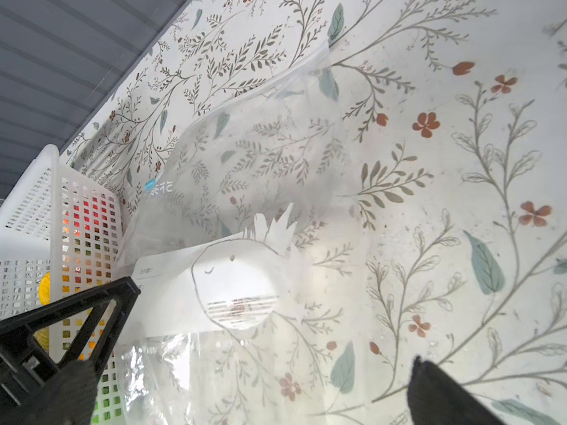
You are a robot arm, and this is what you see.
How far is it from pixel [35, 1] over to pixel [438, 340]? Use centimeters. No need to be exact. Use a full sentence.
Answer:
Measured in 3D, the distance from pixel [35, 1] to pixel [438, 340] is 59 centimeters.
Which one is less deep in the scene, pixel [35, 1] or pixel [315, 402]? Use a full sentence.
Answer:
In the comparison between pixel [35, 1] and pixel [315, 402], the closer to the camera is pixel [315, 402].
Work out how far pixel [277, 282] is from pixel [315, 402]. Use centimeters. No need to be exact. Use a full sentence.
Answer:
The real-world distance between pixel [277, 282] and pixel [315, 402] is approximately 9 centimeters.
Relative to the camera, is pixel [438, 340] nearer than pixel [196, 174]? True or false?
Answer:
true
What depth would a depth sensor at the camera report for pixel [457, 193]? Use centimeters. No need to be exact. Use a full sentence.
Answer:
From the viewpoint of this photo, pixel [457, 193] is 21 centimeters away.
Please report the distance between the lens and pixel [277, 282]. Use centimeters. No need to be exact. Use a full sentence.
Answer:
Seen from the camera, pixel [277, 282] lies at a depth of 28 centimeters.
Guess how far pixel [129, 199] is from the lens. Use centimeters. No need to be exact. Use a full sentence.
Answer:
Along the camera's viewing axis, pixel [129, 199] is 44 centimeters out.
